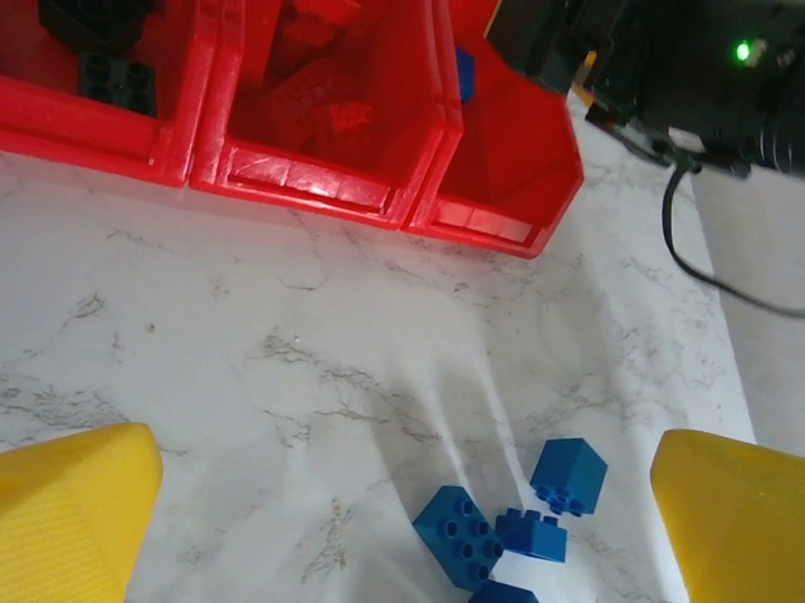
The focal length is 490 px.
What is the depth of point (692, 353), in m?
0.52
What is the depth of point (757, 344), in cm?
59.1
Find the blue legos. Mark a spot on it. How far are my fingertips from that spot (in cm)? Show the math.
Where the fingertips would meet: at (405, 452), depth: about 9.5 cm
Blue legos: at (503, 534), depth: about 30.3 cm
Forward = object depth - fingertip depth = 30.3 - 9.5 = 20.8 cm
Right of the fingertips: about 6.3 cm
Down from the fingertips: about 11.6 cm
Distance = sqrt(forward^2 + right^2 + down^2) = sqrt(20.8^2 + 6.3^2 + 11.6^2) = 24.6 cm
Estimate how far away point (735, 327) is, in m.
0.60
